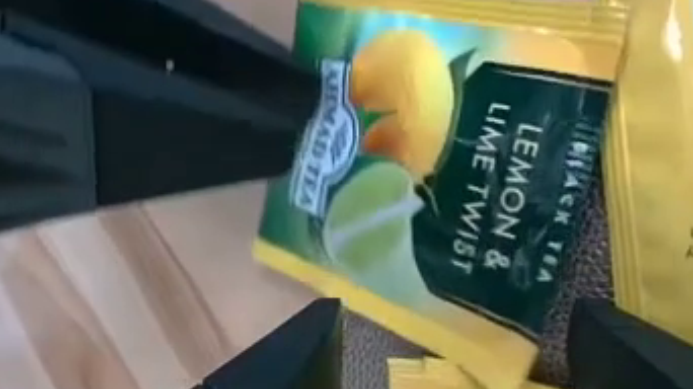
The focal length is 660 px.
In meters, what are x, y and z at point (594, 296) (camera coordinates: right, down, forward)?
(0.041, 0.017, 0.105)

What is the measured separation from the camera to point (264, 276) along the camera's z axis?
0.162 metres

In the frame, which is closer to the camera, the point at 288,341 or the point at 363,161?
the point at 288,341

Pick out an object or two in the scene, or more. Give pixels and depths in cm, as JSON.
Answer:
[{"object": "green-and-yellow lemon-lime packet", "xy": [434, 165], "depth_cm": 12.5}]

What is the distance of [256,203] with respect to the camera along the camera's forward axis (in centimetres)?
16.3

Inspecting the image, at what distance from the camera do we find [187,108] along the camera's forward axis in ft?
0.409

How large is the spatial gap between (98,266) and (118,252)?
0.013 m

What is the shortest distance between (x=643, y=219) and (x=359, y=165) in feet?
0.195

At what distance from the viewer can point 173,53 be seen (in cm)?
14.5

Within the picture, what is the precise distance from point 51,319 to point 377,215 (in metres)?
0.153

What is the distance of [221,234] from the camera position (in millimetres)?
172

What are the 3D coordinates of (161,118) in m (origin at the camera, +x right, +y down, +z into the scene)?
(-0.033, -0.014, 0.124)

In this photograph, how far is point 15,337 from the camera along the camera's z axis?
0.255 m

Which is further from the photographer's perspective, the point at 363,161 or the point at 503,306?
the point at 363,161

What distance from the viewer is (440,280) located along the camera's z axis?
125 millimetres

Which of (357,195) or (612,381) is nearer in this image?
(612,381)

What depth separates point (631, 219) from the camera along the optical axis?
0.101 meters

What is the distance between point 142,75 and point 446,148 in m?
0.058
